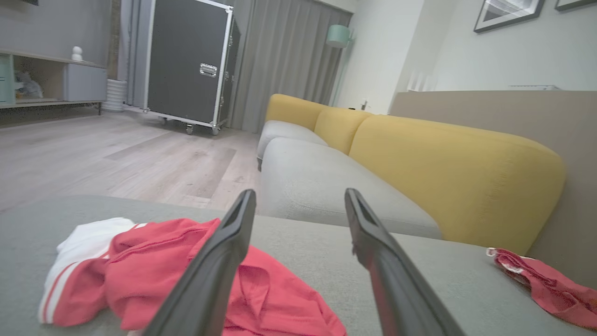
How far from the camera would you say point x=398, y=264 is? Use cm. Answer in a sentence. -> Point x=398, y=264 has a depth from the camera of 6.9 centimeters.
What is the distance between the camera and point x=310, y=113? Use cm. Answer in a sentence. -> Point x=310, y=113 is at a depth of 272.8 centimeters.
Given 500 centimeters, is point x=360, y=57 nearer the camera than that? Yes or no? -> yes
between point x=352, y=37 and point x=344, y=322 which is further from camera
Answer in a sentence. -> Of point x=352, y=37 and point x=344, y=322, the camera is farther from point x=352, y=37.
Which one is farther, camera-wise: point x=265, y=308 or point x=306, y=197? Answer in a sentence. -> Comparing point x=306, y=197 and point x=265, y=308, the more distant object is point x=306, y=197.
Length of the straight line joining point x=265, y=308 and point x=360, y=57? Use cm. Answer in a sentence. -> A string stretched from point x=265, y=308 to point x=360, y=57 would measure 297.1 centimeters.
